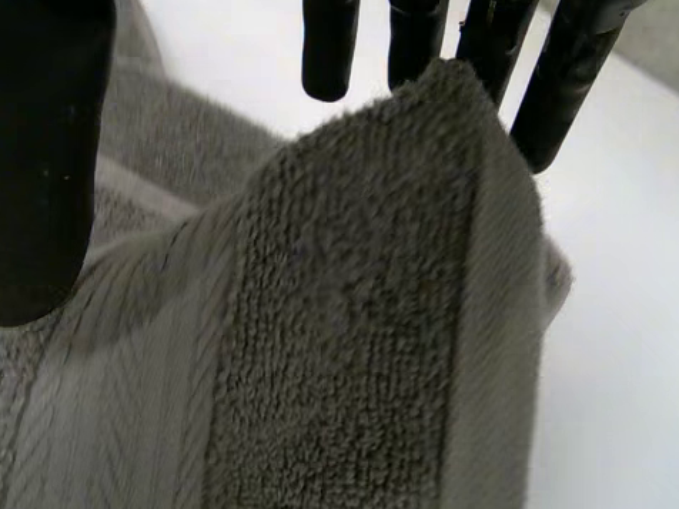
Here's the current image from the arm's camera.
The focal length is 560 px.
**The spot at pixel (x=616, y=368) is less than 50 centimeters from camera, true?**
Yes

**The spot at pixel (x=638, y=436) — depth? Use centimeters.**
~30.1 centimeters

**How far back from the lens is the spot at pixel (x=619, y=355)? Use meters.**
~0.334 meters

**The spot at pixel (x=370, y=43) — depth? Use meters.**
~0.475 meters

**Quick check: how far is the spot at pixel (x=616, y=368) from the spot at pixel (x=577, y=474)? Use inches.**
~3.1 inches

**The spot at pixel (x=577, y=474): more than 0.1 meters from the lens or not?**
Yes

